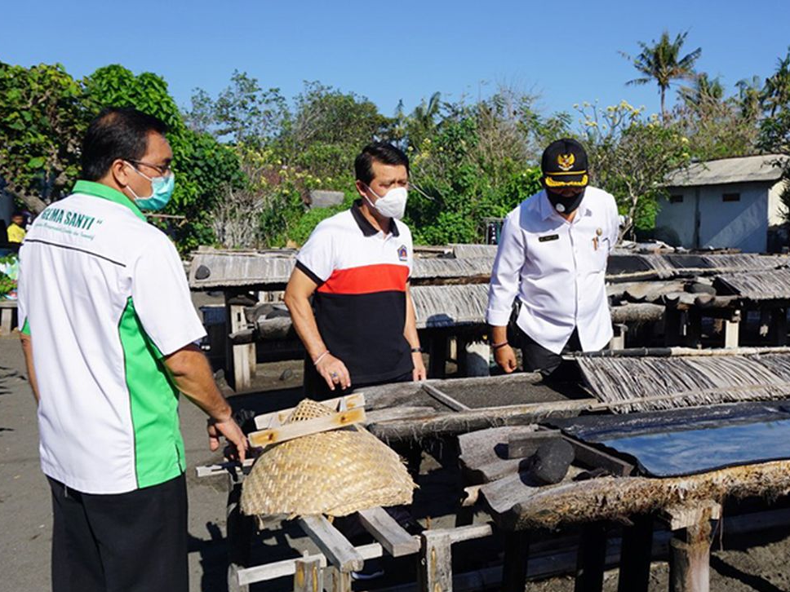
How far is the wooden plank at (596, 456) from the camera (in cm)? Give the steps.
Edges: (566, 439), (635, 468)
True size ≈ 28.1 cm
Size in the image = √((635 − 566)² + (468 − 439)²) = 75 px
Focal length ≈ 780 px
Distance from the camera = focal length × true size / size in the image = 780 × 28.1 / 75 = 292.2 cm
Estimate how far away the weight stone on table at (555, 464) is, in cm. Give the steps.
Edges: (551, 438), (551, 485)
True size ≈ 16.6 cm
Size in the image = 485 − 438 = 47 px
Distance from the camera = focal length × true size / size in the image = 780 × 16.6 / 47 = 275.5 cm
